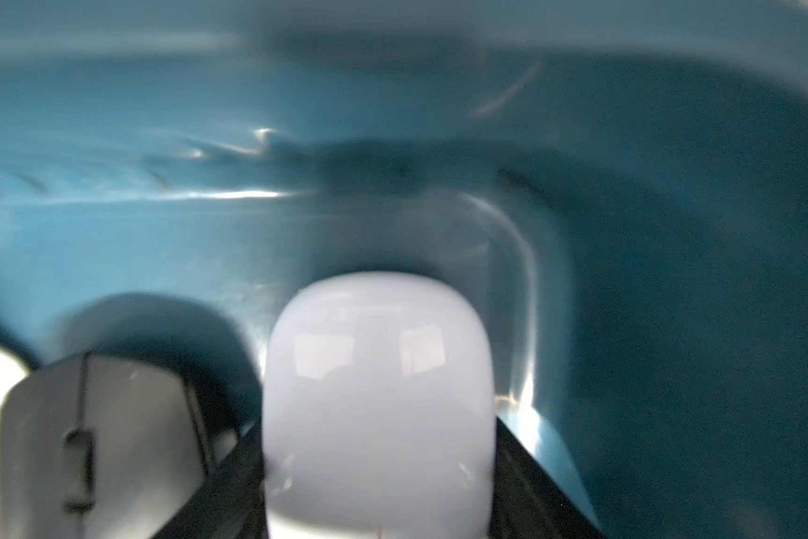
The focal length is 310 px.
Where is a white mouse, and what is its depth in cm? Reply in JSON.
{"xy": [379, 423], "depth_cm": 7.2}
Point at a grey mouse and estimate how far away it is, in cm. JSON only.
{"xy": [105, 458], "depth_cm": 7.6}
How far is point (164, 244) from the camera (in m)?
0.09
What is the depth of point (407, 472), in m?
0.07
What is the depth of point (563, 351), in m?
0.09
